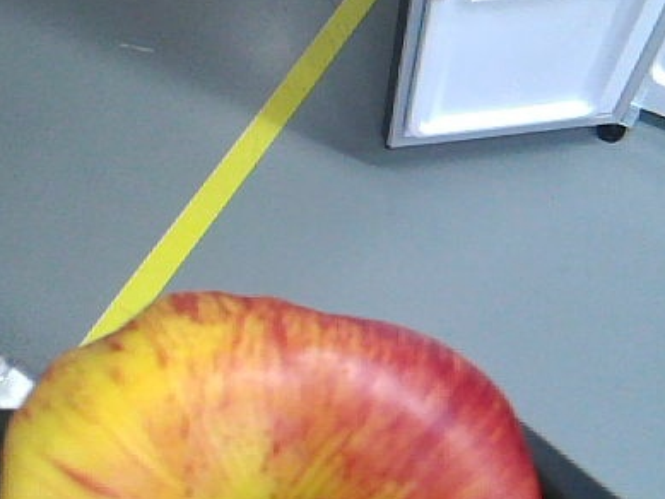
What depth would a depth sensor at the camera report for the spot at pixel column 643, row 204 (feet)? Answer in JSON.
Answer: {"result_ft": 4.7}
Let me know the depth of the spot at pixel column 86, row 320. Report lengths in feet. Answer in JSON.
Answer: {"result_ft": 4.1}
How far back from the lens is the spot at pixel column 522, row 159 (feet)? Answer in JSON.
Answer: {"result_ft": 4.8}
Along the viewing direction, how far away is the spot at pixel column 332, row 118 (feet)? Answer in JSON.
Answer: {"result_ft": 4.9}
